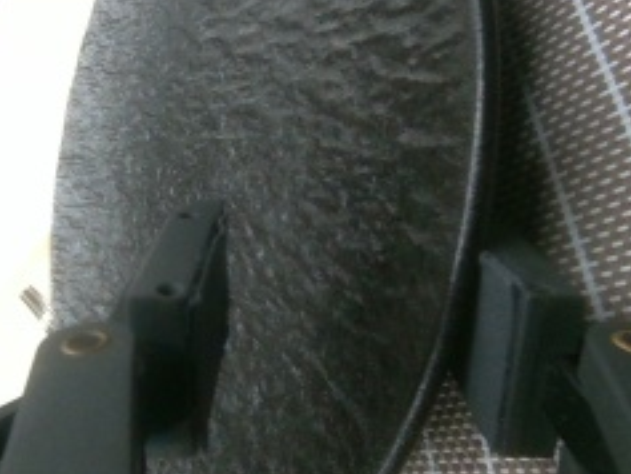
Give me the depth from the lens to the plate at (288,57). The plate at (288,57) sits 13.8 cm from the camera.
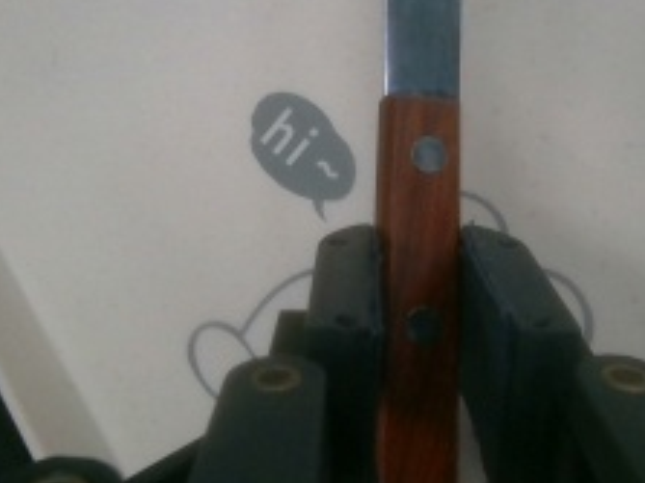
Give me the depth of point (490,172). Point (490,172) sits 12.8 cm from the camera.
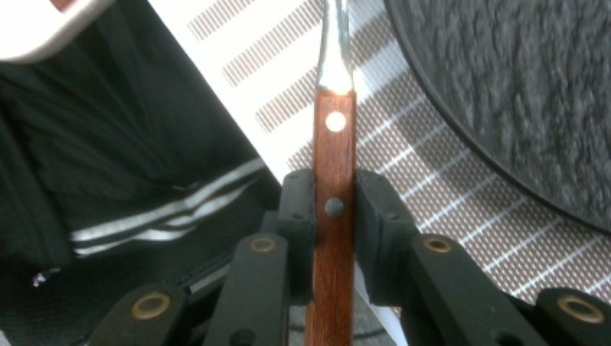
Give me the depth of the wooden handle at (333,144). The wooden handle at (333,144) sits 9.1 cm from the camera.
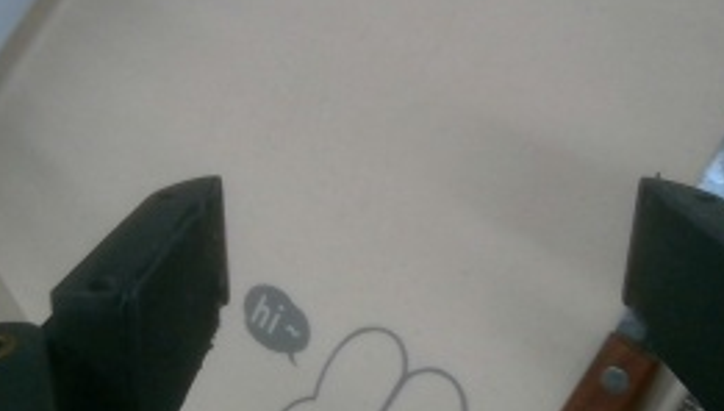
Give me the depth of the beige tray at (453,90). The beige tray at (453,90) sits 20.2 cm from the camera.
